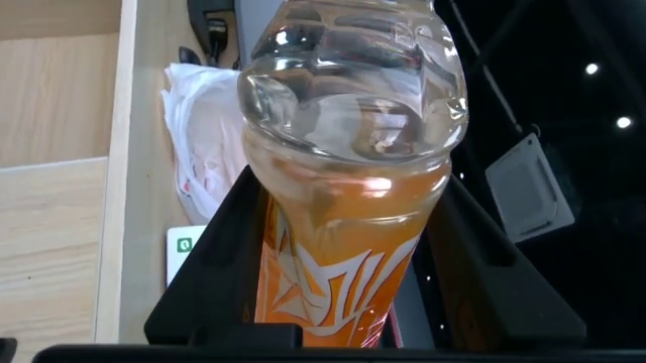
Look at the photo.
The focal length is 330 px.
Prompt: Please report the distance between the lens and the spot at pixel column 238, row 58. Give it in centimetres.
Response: roughly 96.3 cm

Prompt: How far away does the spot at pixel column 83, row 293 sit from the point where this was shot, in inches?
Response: roughly 10.4 in

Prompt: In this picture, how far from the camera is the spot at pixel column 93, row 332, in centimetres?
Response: roughly 25.9 cm

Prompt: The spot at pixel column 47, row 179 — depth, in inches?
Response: roughly 10.8 in

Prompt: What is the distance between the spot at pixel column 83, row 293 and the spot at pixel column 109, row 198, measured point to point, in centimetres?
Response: roughly 8.8 cm

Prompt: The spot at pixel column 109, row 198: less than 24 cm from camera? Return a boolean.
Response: false

